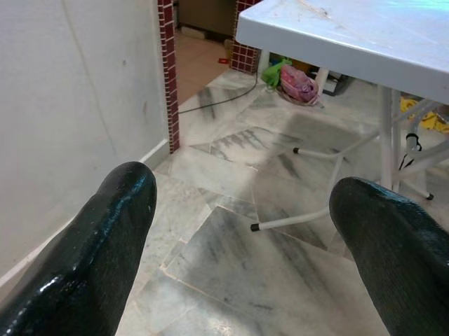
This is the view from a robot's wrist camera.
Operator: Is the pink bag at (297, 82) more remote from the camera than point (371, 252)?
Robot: yes
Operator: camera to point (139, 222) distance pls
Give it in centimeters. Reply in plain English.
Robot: Approximately 8.6 centimeters.
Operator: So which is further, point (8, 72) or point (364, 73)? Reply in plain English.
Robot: It would be point (8, 72).
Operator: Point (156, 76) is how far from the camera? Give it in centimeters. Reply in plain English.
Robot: Estimated at 104.2 centimeters.
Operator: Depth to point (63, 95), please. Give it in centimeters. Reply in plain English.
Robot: 74.1 centimeters from the camera.
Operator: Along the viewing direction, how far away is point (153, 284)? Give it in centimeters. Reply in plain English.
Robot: Around 88.8 centimeters.
